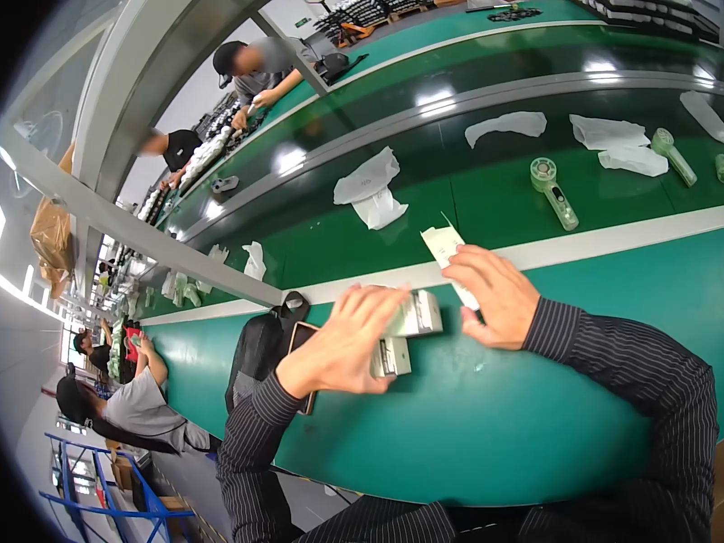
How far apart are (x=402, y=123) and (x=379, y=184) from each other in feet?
0.690

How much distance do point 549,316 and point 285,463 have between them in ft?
1.745

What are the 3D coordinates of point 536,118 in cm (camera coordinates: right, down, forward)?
(30.2, -27.7, 36.5)

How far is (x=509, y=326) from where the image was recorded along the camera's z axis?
0.280 meters

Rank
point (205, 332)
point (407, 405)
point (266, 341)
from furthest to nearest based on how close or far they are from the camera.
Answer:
point (205, 332), point (266, 341), point (407, 405)

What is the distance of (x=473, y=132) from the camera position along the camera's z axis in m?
0.448

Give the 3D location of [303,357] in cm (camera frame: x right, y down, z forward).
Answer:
(-7.2, 10.4, 32.1)

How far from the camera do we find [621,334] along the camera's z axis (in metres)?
0.205

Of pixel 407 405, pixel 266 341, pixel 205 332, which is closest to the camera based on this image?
pixel 407 405

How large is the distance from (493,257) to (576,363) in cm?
16.9

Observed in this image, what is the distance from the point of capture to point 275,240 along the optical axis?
0.696m

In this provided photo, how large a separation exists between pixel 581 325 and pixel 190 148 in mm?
2633

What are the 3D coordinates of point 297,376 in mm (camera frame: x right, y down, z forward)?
(-80, 125, 311)

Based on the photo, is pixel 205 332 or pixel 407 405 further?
pixel 205 332

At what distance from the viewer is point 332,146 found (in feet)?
2.443

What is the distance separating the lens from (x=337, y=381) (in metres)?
0.307

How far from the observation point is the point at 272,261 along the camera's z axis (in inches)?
27.50

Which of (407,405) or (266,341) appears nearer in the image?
(407,405)

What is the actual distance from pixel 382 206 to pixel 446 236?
0.164 metres

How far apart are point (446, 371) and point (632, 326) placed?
0.263 m

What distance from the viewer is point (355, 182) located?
55.6 cm

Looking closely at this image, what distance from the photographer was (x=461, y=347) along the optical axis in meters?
0.358
